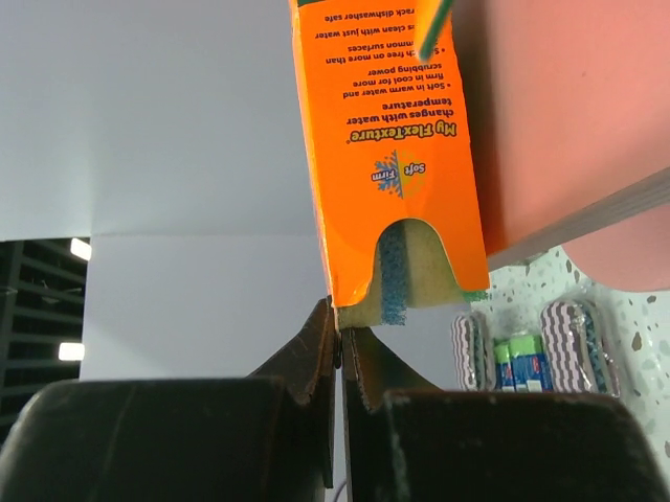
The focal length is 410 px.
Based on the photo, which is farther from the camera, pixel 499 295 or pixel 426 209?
pixel 499 295

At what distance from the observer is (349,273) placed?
0.11 meters

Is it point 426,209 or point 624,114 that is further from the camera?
point 426,209

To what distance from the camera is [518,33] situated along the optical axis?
109 millimetres

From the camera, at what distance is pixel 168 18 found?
1.260ft

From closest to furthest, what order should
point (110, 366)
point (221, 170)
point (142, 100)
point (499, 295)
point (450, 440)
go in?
point (450, 440), point (142, 100), point (221, 170), point (499, 295), point (110, 366)

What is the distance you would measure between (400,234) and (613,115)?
0.05 meters

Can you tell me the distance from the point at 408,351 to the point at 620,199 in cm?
95.7

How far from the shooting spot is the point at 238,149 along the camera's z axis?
621mm

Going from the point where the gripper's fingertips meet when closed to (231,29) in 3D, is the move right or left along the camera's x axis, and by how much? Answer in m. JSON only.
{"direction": "left", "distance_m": 0.107}

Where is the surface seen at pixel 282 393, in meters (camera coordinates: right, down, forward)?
(-0.005, 0.012, 0.036)

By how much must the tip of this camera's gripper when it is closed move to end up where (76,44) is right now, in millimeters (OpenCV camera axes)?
(-268, -233, 262)

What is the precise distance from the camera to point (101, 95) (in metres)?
0.48

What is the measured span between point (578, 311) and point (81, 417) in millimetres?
620

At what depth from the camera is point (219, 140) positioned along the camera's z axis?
23.37 inches

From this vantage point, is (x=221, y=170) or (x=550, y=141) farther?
(x=221, y=170)

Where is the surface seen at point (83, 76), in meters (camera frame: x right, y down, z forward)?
(-0.289, -0.201, 0.453)

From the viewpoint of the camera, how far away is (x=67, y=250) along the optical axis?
2773 mm

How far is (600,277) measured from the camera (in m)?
0.30

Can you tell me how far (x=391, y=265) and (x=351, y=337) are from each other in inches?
0.87

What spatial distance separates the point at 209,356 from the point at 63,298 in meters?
2.30

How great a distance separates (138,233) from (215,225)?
0.633 ft

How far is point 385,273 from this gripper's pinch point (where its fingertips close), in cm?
4.3

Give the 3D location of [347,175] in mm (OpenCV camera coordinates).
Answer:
(1, -22, 111)

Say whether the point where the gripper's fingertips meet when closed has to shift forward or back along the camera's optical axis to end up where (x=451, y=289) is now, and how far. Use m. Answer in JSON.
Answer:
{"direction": "back", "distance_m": 0.038}

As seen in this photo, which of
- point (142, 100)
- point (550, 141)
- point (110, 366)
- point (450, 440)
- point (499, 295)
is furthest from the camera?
point (110, 366)

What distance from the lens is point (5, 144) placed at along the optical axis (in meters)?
0.57
